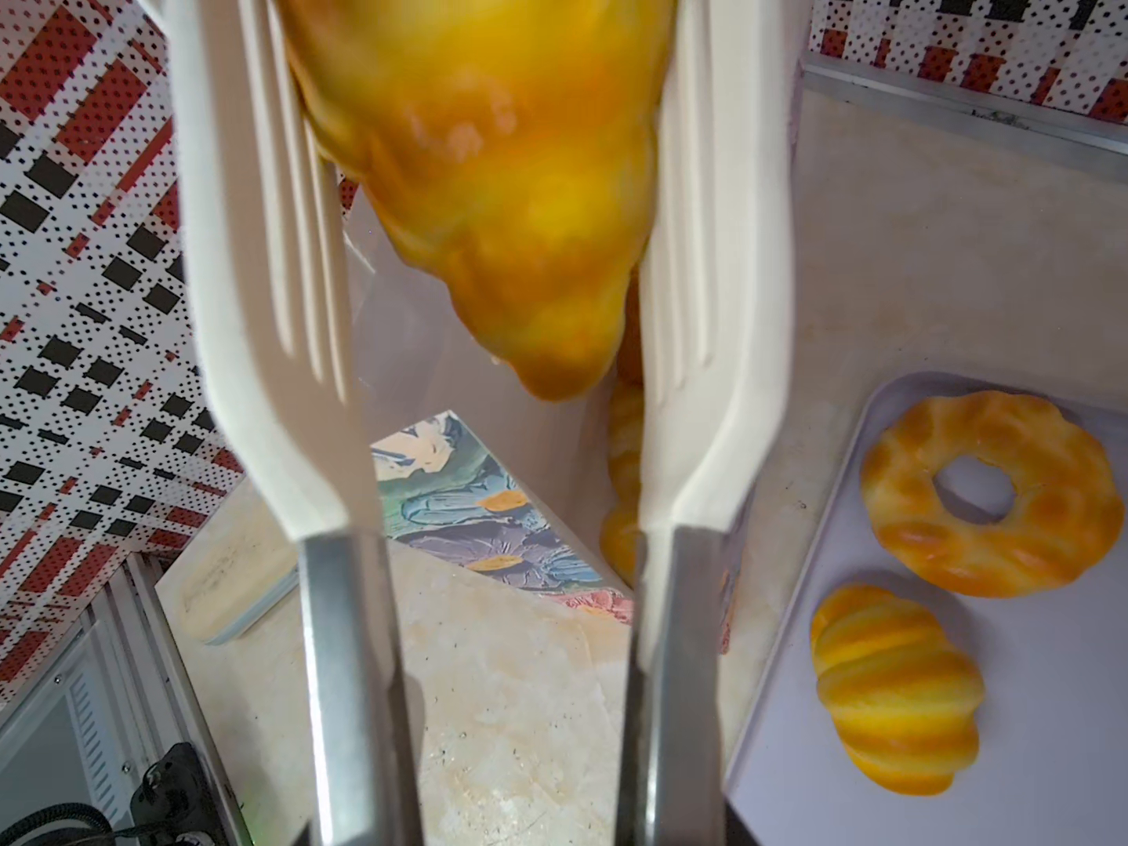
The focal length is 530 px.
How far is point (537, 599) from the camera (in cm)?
37.7
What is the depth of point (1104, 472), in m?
0.255
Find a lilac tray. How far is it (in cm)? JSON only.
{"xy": [1086, 834], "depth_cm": 23.6}
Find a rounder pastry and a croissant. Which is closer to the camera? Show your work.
Rounder pastry: pixel (1028, 553), depth ~ 25.5 cm
Croissant: pixel (480, 106), depth ~ 7.0 cm
Compare the depths: 7.0 < 25.5
Closer: croissant
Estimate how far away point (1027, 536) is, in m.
0.258
